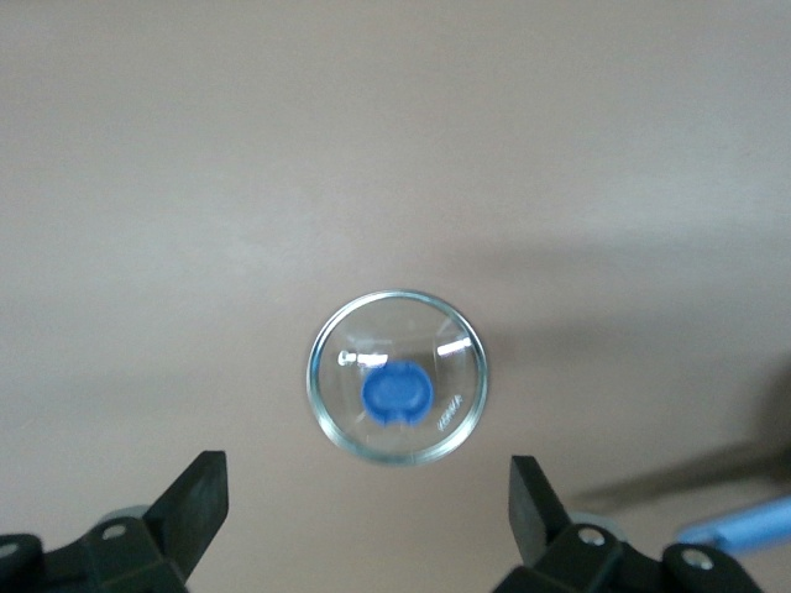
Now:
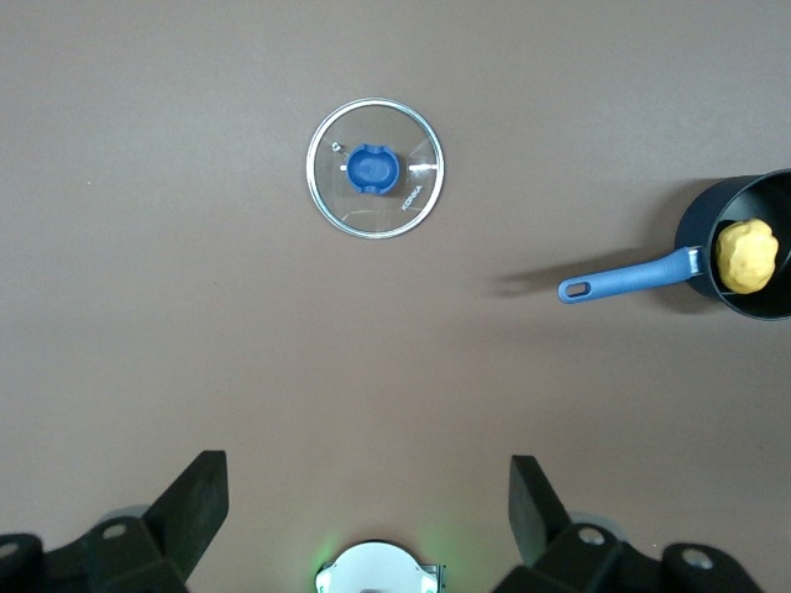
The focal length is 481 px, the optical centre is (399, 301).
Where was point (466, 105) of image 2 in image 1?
[508, 286]
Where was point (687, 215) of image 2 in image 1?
out of view
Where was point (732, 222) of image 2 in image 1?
out of view
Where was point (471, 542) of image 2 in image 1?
out of view
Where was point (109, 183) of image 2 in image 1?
[50, 426]
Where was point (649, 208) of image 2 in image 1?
[763, 388]
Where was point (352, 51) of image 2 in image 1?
[354, 234]
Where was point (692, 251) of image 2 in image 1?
out of view
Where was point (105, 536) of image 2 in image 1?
on the gripper
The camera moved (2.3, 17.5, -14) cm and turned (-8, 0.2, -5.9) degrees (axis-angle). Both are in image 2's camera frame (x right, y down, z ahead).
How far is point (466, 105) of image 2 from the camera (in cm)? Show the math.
In image 1: (508, 286)
Lens distortion: small
With the camera's turn undone = (508, 286) rotated by (8, -0.2, 5.9) degrees = (512, 230)
Shift in y = 230 - 105 = 125 px
Pixels from centre = 230 - 301 = -71 px
Depth = (focal length * move down - pixels from centre * move ahead) / shift = (481 * 17.5 - (-71) * (-14)) / 125 = (8417.5 - 994) / 125 = 7423.5 / 125 = 59.4 cm
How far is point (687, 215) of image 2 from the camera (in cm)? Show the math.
In image 1: out of view, so can't triangulate
Depth by eye ~ 59.6 cm
